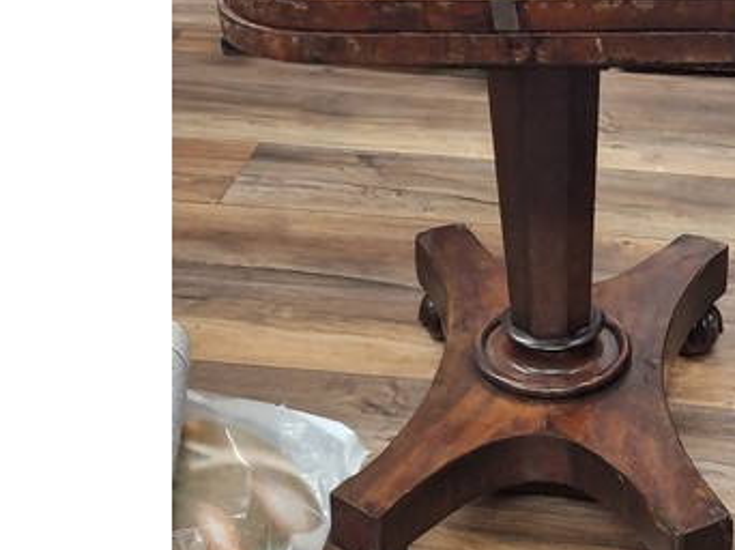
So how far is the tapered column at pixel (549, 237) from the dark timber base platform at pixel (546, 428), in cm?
It's about 20.4 centimetres.
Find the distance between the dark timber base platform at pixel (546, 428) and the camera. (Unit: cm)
That's 256.8 centimetres.
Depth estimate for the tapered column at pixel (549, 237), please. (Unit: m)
Looks like 2.531 metres.
